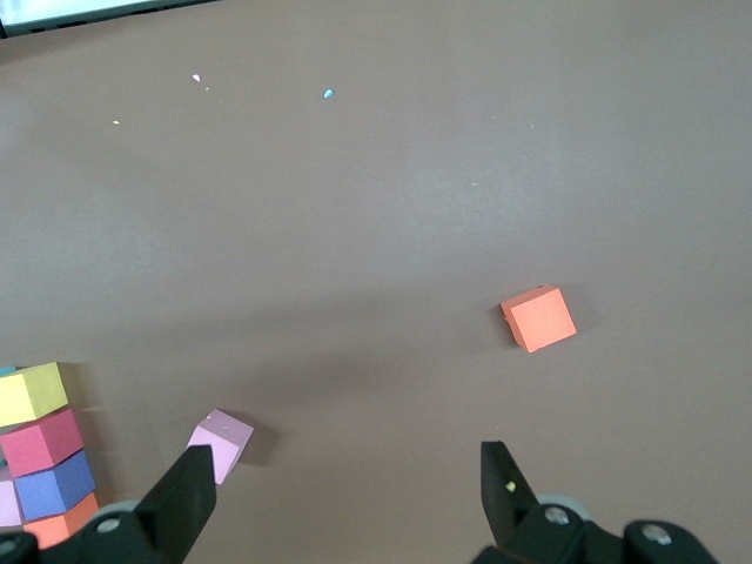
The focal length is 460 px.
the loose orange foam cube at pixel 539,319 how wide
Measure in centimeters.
Just about 7.0cm.

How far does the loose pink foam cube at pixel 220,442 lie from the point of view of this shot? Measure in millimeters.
It's roughly 577mm from the lens.

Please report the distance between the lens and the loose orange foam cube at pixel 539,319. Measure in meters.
Looks like 0.539m.

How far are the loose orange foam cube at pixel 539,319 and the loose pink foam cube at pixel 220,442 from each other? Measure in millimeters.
About 426mm.

